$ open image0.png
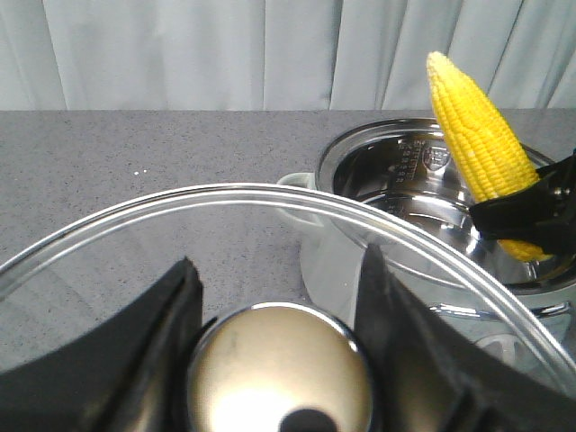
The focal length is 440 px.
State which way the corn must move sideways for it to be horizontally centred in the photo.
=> left
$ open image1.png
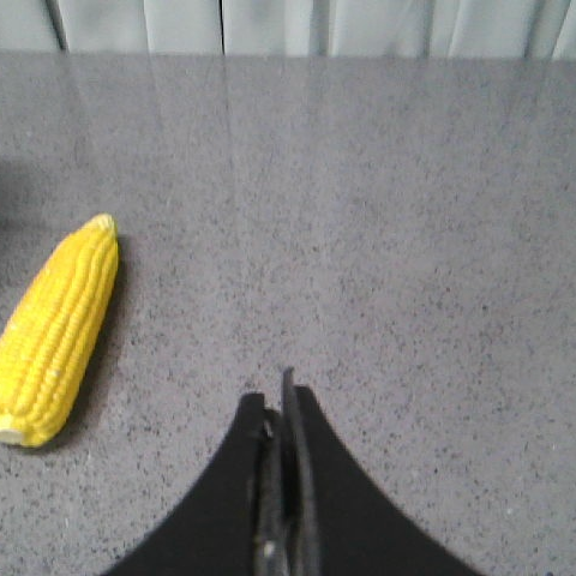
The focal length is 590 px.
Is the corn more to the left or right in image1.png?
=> left
